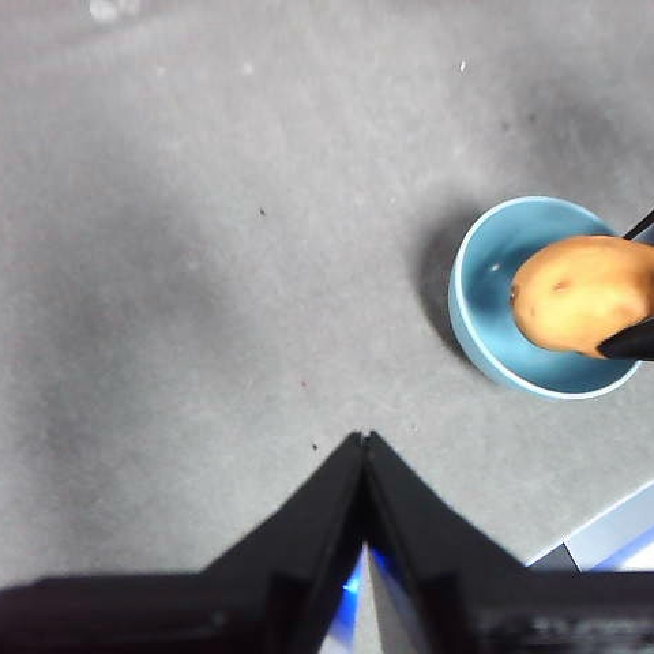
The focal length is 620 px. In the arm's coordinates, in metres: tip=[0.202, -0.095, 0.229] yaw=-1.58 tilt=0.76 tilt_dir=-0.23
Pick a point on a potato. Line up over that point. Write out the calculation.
Potato: pixel (585, 286)
Going straight down, the gripper lands at: (282, 537)
Error right in the image ≈ 0.123 m
Error up in the image ≈ 0.101 m
Image right, in the arm's axes = (cos(yaw), sin(yaw)) = (cos(-1.58), sin(-1.58)) = (-0.009, -1.000)
Image up, in the arm's axes = (-sin(yaw), cos(yaw)) = (1.000, -0.009)
Move = error right * image right + error up * image up = 0.123 * (-0.009, -1.000) + 0.101 * (1.000, -0.009) = (0.100, -0.124) m
New position = tip + move = (0.202, -0.095) + (0.100, -0.124) = (0.302, -0.219) m
Length of the move = sqrt(0.100^2 + (-0.124)^2) = 0.159 m
Lined up before moving (within 0.02 m)? 0.159 >= 0.02, so no
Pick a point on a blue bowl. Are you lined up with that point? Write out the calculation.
Blue bowl: pixel (521, 225)
Going straight down, the gripper lands at: (282, 537)
Error right in the image ≈ 0.132 m
Error up in the image ≈ 0.175 m
Image right, in the arm's axes = (cos(yaw), sin(yaw)) = (cos(-1.58), sin(-1.58)) = (-0.009, -1.000)
Image up, in the arm's axes = (-sin(yaw), cos(yaw)) = (1.000, -0.009)
Move = error right * image right + error up * image up = 0.132 * (-0.009, -1.000) + 0.175 * (1.000, -0.009) = (0.174, -0.134) m
New position = tip + move = (0.202, -0.095) + (0.174, -0.134) = (0.376, -0.229) m
Length of the move = sqrt(0.174^2 + (-0.134)^2) = 0.220 m
Lined up (within 0.02 m)? 0.220 >= 0.02, so no
